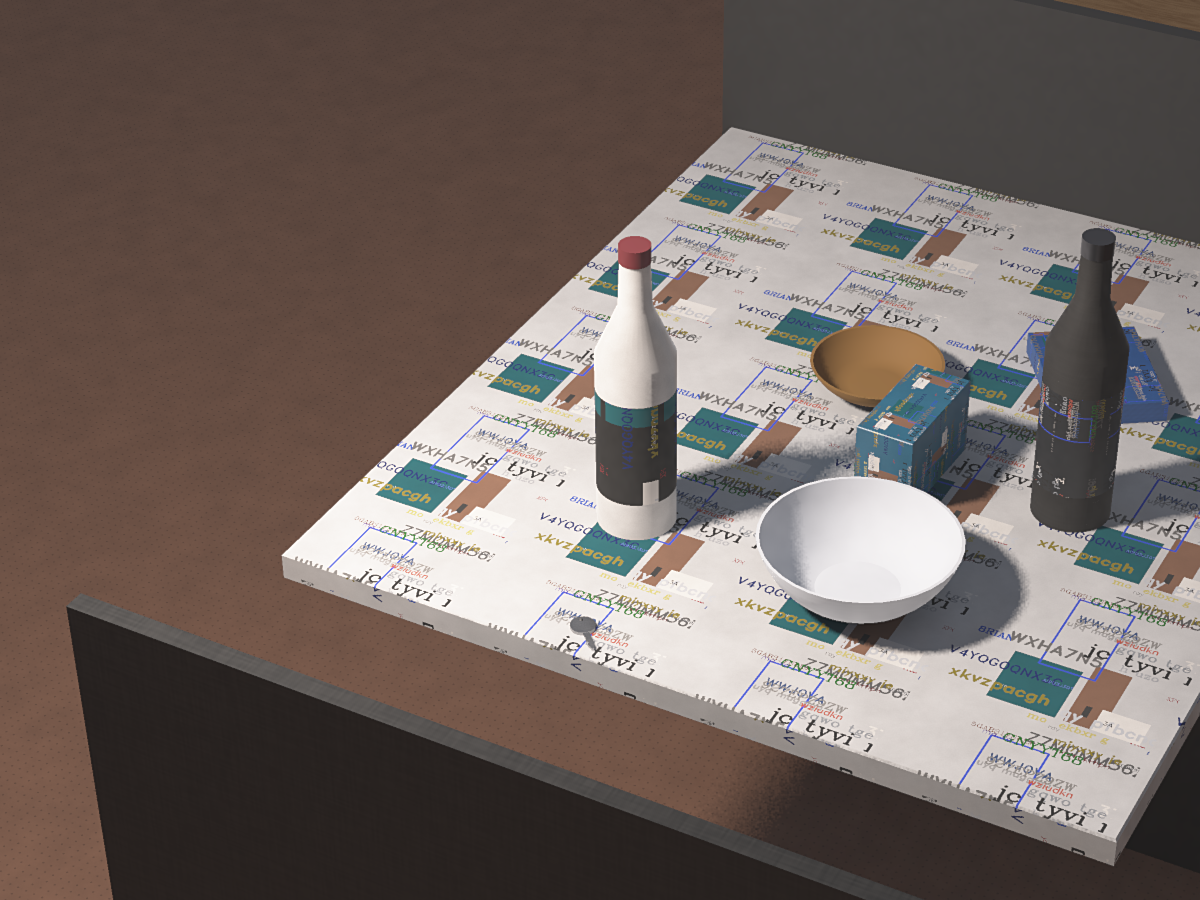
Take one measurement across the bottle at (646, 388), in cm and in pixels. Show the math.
Physical size ≈ 7.5 cm
Edges: (594, 388), (676, 388)
Size in pixels = 676 − 594 = 82 px
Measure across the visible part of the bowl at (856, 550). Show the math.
Physical size ≈ 18.5 cm
Edges: (759, 550), (964, 550)
Size in pixels = 964 − 759 = 205 px
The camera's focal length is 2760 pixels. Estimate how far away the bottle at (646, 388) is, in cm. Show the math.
Distance = focal length × physical size / size in pixels = 2760 × 7.5 / 82 = 252.4 cm
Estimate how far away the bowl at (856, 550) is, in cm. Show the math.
Distance = focal length × physical size / size in pixels = 2760 × 18.5 / 205 = 249.1 cm
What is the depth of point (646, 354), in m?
2.49
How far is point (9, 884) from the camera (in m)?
3.51
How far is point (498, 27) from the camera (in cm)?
545.6
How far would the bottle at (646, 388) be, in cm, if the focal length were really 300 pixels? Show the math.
Distance = focal length × physical size / size in pixels = 300 × 7.5 / 82 = 27.4 cm
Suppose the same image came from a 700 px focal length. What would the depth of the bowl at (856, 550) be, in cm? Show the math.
Distance = focal length × physical size / size in pixels = 700 × 18.5 / 205 = 63.2 cm
